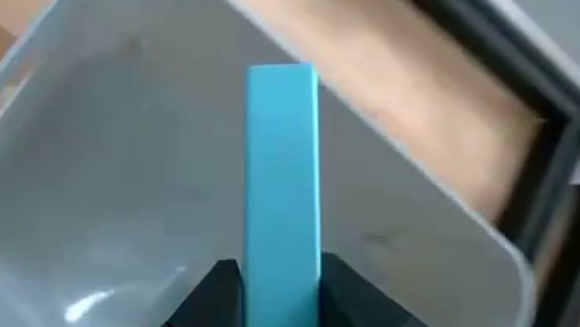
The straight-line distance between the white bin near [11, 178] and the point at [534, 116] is twenty-nine centimetres.
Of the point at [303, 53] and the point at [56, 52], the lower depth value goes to the point at [56, 52].
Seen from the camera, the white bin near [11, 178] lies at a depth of nineteen centimetres.
